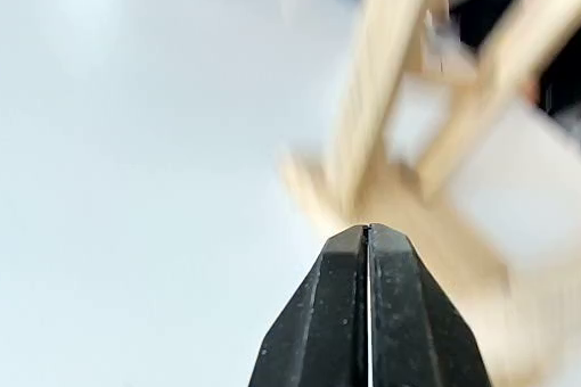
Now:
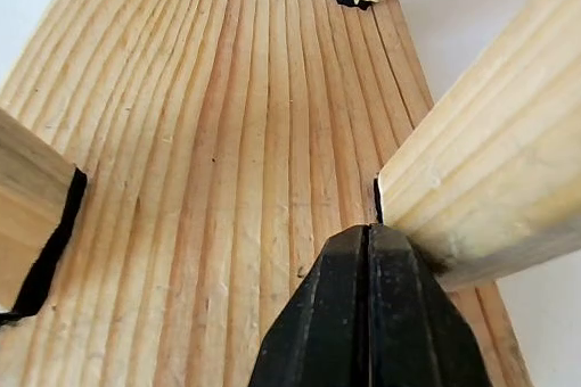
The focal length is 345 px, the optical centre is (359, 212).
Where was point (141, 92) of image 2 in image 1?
hidden
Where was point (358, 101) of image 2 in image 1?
hidden
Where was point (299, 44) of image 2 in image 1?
hidden
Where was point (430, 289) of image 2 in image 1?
on the gripper
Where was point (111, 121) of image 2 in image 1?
hidden
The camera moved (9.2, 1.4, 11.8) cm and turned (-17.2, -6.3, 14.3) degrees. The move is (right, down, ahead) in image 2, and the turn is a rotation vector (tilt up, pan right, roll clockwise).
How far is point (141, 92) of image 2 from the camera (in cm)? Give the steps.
Match in image 1: hidden, so can't triangulate
Depth by eye ≈ 11.5 cm
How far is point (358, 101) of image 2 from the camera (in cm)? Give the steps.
Match in image 1: hidden, so can't triangulate
Depth by eye ≈ 13.0 cm
